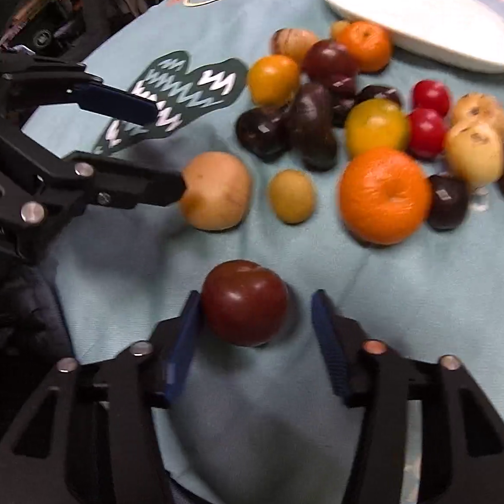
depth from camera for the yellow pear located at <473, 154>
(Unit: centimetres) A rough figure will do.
Approximately 11 cm.
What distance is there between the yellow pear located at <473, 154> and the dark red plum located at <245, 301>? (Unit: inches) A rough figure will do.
Approximately 5 in.
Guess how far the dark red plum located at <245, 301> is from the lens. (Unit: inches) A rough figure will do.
Approximately 4 in.
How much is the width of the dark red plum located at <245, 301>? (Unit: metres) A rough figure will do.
Approximately 0.04 m.
